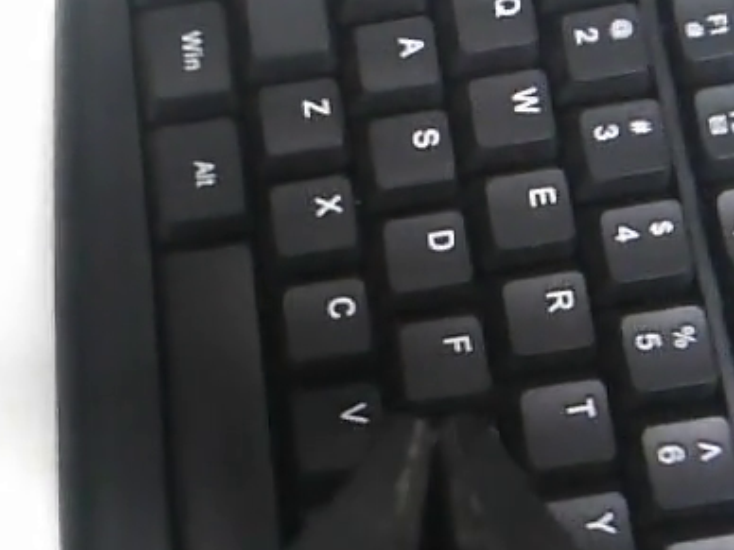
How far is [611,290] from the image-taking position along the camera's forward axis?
0.16 metres

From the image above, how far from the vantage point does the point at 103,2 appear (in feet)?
0.61

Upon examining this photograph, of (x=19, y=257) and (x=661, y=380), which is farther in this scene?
(x=19, y=257)

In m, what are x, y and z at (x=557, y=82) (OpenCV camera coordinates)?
(0.035, -0.036, 0.171)

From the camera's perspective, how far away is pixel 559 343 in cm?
15.9

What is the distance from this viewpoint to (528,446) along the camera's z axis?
0.510 ft

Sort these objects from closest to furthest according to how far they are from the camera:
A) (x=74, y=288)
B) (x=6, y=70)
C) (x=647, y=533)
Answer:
(x=647, y=533) < (x=74, y=288) < (x=6, y=70)

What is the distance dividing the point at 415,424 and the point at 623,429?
60mm

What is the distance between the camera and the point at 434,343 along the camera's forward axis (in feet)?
0.53

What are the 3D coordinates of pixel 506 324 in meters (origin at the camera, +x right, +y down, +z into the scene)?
(0.024, 0.009, 0.161)

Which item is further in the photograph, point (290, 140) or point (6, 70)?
point (6, 70)

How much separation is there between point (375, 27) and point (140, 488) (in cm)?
9.3

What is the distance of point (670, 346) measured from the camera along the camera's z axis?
0.516 feet

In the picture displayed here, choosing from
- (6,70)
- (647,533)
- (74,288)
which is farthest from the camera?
(6,70)

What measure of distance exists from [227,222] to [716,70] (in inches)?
3.68

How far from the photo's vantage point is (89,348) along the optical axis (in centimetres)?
17.0

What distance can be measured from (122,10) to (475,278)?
0.284 feet

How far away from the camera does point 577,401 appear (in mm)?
157

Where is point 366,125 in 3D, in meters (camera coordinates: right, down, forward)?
(0.000, -0.027, 0.171)

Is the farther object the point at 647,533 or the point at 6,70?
the point at 6,70

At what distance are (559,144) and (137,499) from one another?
0.319 feet

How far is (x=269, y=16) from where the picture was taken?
0.18 metres

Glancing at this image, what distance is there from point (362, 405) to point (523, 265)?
0.125 ft
